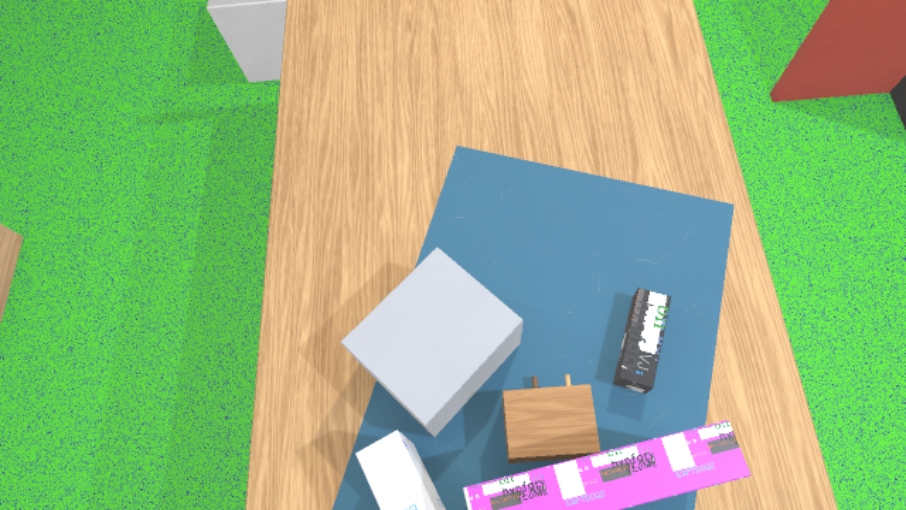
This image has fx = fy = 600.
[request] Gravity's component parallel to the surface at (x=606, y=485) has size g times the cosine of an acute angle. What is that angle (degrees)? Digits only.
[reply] 90
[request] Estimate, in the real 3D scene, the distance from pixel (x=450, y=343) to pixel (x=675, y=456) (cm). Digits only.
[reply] 21.5
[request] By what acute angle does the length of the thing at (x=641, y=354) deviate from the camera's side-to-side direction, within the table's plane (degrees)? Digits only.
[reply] 72
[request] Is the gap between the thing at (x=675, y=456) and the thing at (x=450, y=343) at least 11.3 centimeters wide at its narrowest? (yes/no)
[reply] No.
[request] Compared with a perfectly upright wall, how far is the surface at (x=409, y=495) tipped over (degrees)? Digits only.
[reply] 90
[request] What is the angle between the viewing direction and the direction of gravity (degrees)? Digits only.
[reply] 24
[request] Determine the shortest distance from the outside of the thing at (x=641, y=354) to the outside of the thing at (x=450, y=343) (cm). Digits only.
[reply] 10.3
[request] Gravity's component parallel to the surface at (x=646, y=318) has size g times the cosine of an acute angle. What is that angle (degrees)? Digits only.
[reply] 90
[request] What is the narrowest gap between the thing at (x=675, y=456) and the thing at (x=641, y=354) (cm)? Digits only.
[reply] 5.1
